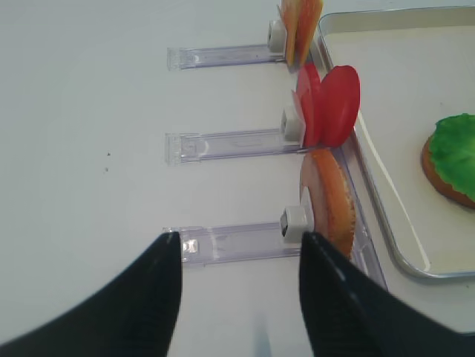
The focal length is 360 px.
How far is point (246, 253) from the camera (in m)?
0.32
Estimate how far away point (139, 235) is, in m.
0.34
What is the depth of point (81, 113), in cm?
42.5
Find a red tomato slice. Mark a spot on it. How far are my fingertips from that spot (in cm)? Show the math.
Where the fingertips would meet: pixel (241, 246), depth ≈ 12.1 cm
Red tomato slice: pixel (340, 85), depth ≈ 33.9 cm
Ahead = object depth - fingertip depth = 33.9 - 12.1 = 21.8 cm
Right of the fingertips ≈ 9.4 cm
Down from the fingertips ≈ -10.0 cm
Total distance = sqrt(ahead^2 + right^2 + down^2) = sqrt(21.8^2 + 9.4^2 + (-10.0)^2) = 25.8 cm
